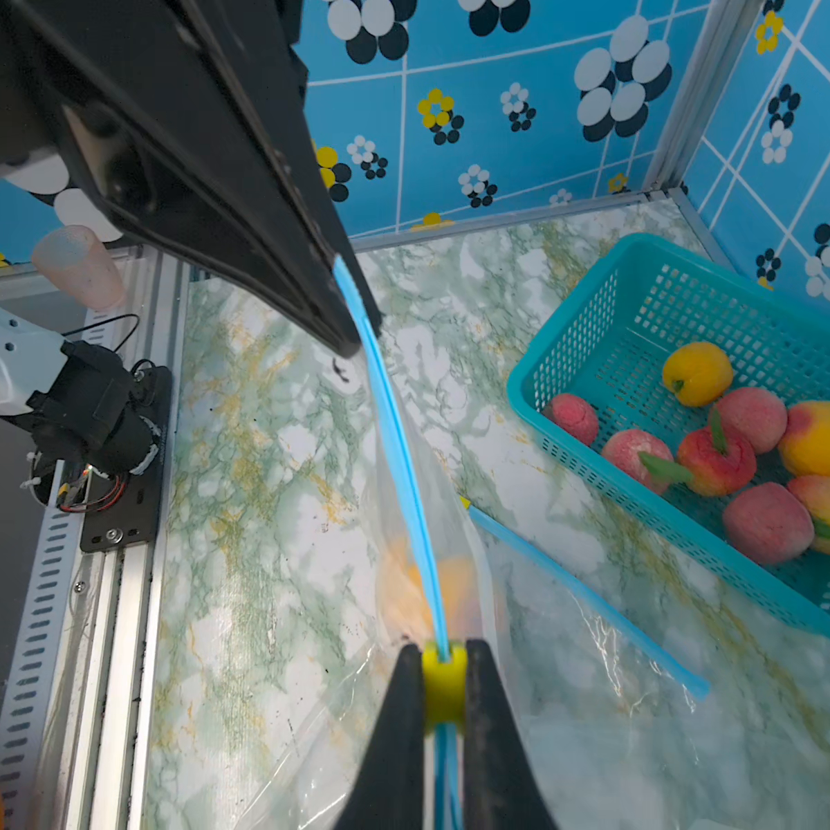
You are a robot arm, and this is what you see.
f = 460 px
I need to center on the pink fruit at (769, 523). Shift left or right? right
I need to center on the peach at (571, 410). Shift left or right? right
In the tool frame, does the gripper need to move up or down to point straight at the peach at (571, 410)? down
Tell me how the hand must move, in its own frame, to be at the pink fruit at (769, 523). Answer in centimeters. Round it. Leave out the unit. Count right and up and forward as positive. [29, -18, 26]
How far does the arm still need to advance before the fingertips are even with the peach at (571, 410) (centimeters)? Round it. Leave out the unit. 35
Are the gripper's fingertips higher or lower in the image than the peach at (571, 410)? Lower
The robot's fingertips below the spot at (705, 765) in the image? No
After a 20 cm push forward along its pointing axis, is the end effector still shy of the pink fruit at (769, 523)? Yes
